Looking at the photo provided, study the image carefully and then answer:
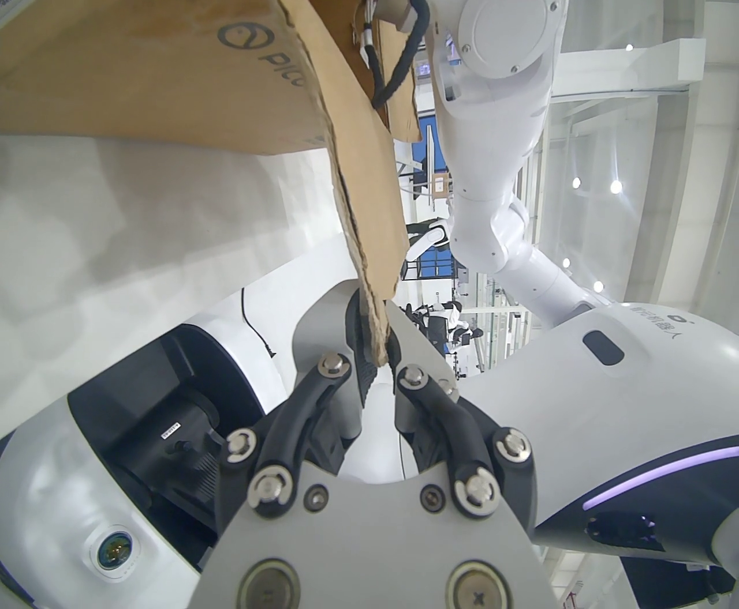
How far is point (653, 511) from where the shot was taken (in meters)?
0.222

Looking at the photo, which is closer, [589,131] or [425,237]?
[425,237]

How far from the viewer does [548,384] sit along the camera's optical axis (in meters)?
0.322

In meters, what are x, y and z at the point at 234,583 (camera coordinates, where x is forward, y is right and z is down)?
(0.046, -0.026, 0.050)

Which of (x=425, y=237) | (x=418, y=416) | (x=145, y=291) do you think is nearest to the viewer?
(x=418, y=416)

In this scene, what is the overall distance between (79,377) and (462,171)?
14.96 inches

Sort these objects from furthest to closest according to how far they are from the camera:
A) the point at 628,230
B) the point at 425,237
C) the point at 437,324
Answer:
the point at 628,230 > the point at 437,324 > the point at 425,237

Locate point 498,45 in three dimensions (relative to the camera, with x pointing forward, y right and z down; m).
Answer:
(0.186, 0.087, -0.187)

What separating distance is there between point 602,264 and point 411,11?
715.7 cm

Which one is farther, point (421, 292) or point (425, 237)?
point (421, 292)

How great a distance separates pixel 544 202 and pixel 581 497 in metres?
7.145

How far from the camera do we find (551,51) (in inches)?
7.71

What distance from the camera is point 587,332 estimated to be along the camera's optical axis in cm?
34.0

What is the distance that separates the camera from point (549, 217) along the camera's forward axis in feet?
20.046

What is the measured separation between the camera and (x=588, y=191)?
5564 millimetres

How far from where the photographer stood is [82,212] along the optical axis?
15.7cm

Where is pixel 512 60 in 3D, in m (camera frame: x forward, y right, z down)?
(0.194, 0.101, -0.183)

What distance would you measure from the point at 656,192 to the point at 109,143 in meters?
6.360

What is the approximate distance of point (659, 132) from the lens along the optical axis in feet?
12.544

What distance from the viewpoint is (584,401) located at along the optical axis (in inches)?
10.93

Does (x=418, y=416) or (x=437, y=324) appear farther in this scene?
(x=437, y=324)

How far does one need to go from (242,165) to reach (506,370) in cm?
42.7

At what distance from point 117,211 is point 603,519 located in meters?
0.488
